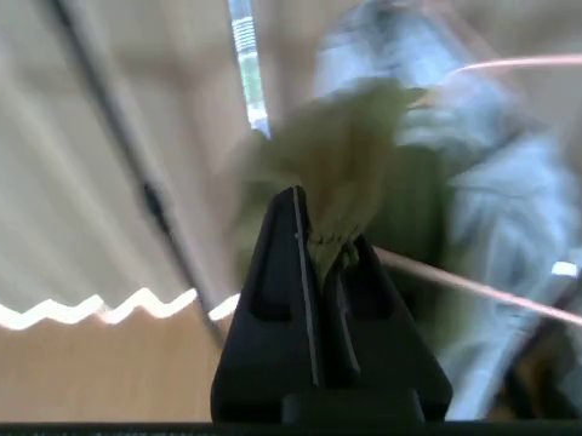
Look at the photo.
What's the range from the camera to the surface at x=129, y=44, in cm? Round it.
In this image, the depth of the surface at x=129, y=44 is roughly 63cm.
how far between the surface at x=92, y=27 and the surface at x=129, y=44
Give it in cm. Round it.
The segment joining the surface at x=92, y=27 and the surface at x=129, y=44 has a length of 6cm.
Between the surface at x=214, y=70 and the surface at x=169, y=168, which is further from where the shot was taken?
Given the surface at x=169, y=168 and the surface at x=214, y=70, the farther one from the lens is the surface at x=169, y=168.
